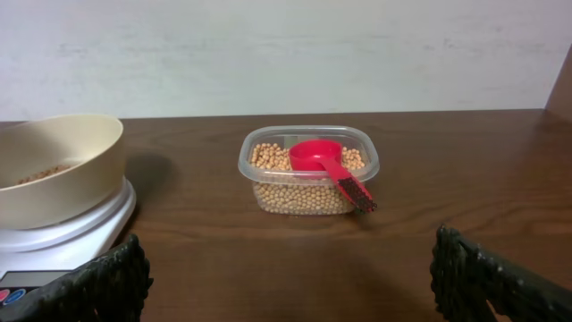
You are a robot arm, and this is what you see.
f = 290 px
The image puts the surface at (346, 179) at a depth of 11.0 inches.
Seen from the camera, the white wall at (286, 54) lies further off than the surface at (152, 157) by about 3.1 inches.
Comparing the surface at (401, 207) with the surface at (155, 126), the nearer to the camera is the surface at (401, 207).
